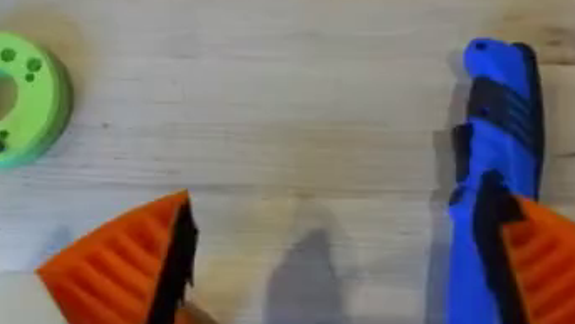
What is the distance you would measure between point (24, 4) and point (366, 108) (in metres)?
0.25

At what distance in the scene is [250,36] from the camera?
0.43 meters

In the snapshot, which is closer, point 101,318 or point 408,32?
point 101,318

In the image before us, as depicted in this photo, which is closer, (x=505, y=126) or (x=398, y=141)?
(x=505, y=126)

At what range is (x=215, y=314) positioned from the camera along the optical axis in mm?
393

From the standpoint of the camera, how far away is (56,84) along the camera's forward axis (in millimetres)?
418

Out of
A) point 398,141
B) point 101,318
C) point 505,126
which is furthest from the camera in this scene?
point 398,141

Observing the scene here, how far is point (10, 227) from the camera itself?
1.369 feet

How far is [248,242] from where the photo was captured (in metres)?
0.40

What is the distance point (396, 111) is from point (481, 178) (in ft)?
0.28

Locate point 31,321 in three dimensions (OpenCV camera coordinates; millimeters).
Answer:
(-63, 40, 154)

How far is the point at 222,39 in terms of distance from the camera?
436mm

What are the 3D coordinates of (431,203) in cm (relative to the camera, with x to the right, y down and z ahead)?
(9.5, 2.8, 39.8)

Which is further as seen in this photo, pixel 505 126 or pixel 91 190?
pixel 91 190

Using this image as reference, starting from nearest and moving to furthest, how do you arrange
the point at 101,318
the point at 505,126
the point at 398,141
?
the point at 101,318
the point at 505,126
the point at 398,141

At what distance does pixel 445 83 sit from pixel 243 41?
0.14 meters

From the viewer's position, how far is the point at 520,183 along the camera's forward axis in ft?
1.17

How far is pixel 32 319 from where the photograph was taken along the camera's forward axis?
154 millimetres

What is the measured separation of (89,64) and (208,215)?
5.40 inches

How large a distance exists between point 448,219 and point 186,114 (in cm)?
18.9

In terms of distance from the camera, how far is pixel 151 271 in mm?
171

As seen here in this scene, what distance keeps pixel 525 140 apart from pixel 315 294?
0.530 feet

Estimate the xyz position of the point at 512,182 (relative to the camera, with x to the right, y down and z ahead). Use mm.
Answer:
(133, 12, 357)
